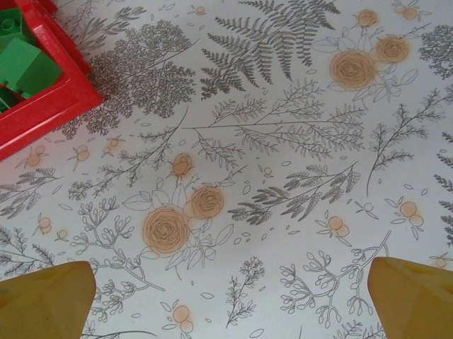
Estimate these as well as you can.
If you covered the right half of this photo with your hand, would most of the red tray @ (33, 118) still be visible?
yes
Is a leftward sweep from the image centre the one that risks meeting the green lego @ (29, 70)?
yes
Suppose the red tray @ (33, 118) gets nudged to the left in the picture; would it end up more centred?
no
